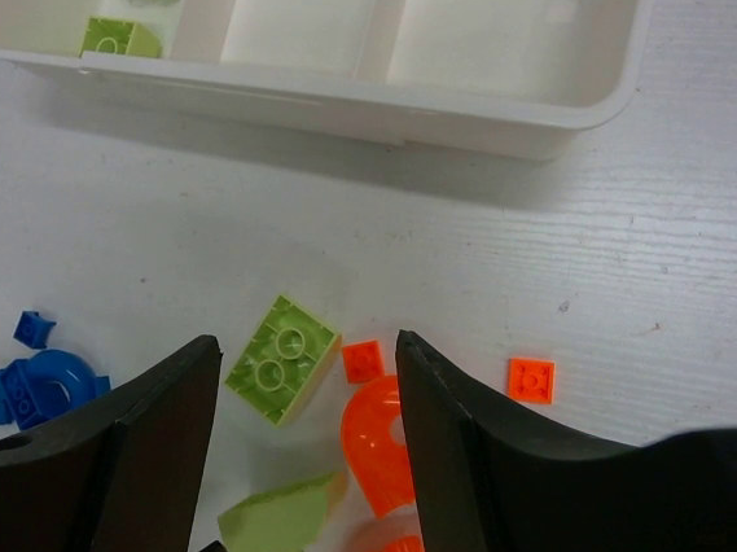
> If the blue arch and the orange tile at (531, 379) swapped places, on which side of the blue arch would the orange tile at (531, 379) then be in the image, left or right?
left
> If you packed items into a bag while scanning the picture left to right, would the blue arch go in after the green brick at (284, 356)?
no
